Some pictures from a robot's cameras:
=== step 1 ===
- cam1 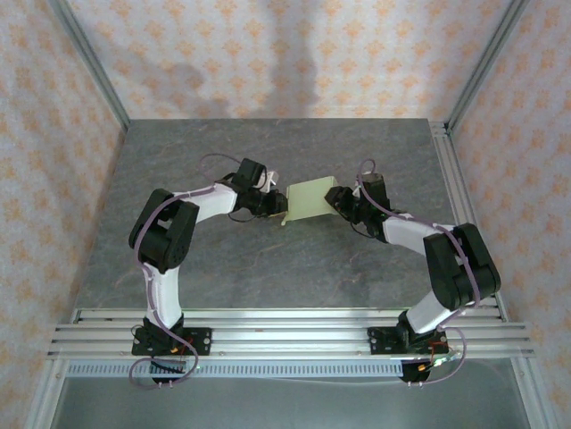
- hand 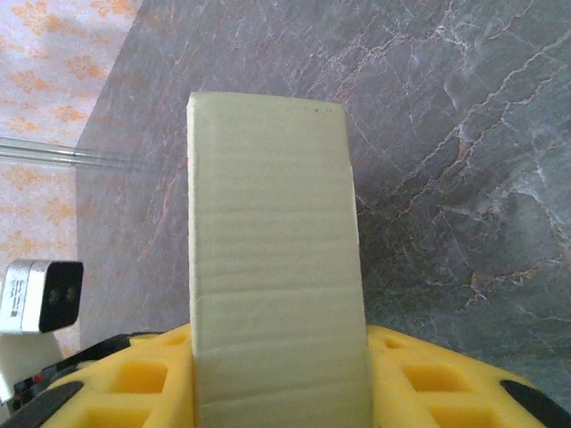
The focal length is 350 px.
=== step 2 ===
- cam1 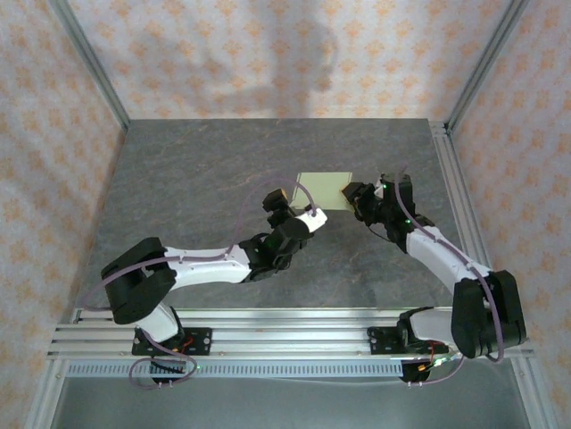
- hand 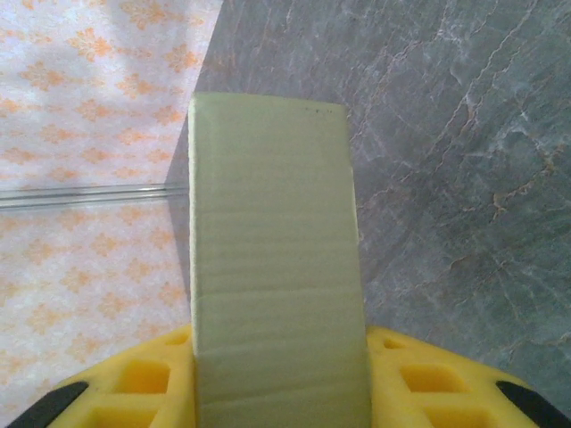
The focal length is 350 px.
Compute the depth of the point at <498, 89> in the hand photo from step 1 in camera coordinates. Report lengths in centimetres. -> Its depth is about 12.6 centimeters.
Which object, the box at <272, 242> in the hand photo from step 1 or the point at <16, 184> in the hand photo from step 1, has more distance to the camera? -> The point at <16, 184> in the hand photo from step 1 is more distant.
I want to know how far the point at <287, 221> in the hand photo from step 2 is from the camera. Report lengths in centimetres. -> I'd say 8.2 centimeters.
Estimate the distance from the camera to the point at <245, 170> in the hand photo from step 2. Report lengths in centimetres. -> I'd estimate 8.2 centimeters.
